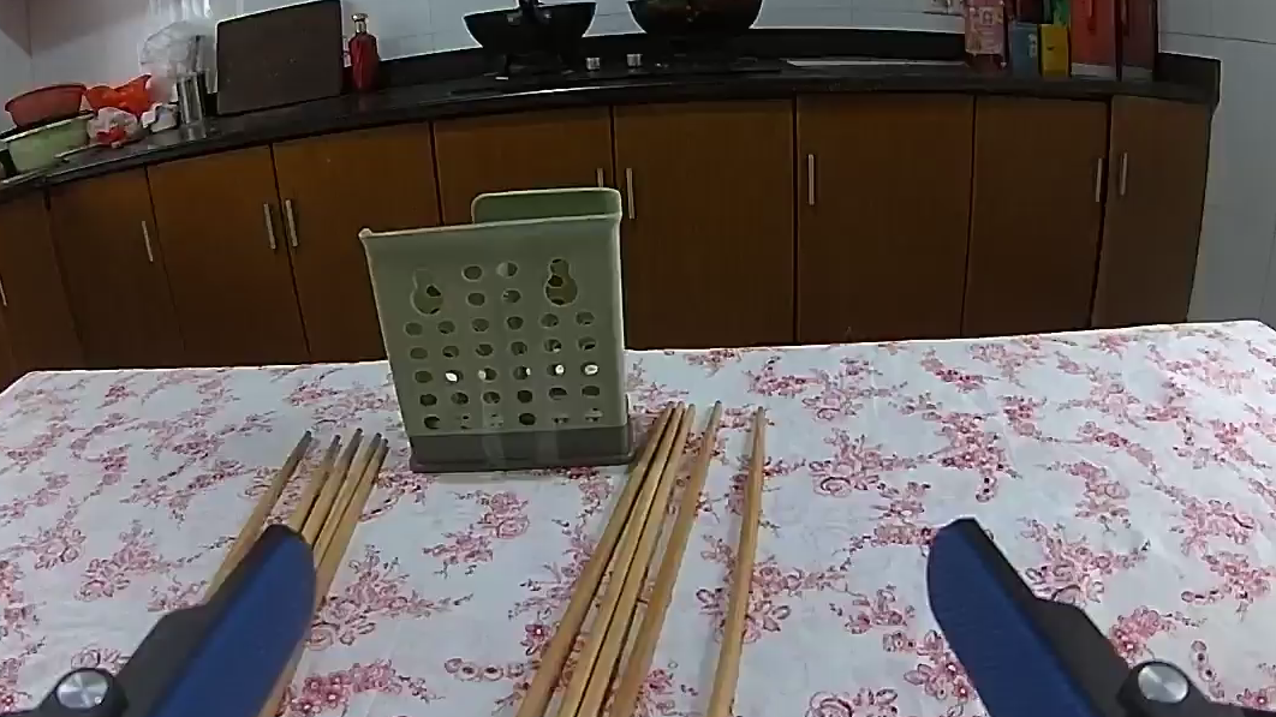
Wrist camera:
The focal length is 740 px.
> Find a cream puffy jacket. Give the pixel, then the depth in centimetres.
I can't answer that: there isn't a cream puffy jacket in the photo.
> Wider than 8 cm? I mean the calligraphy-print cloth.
This photo doesn't show any calligraphy-print cloth.
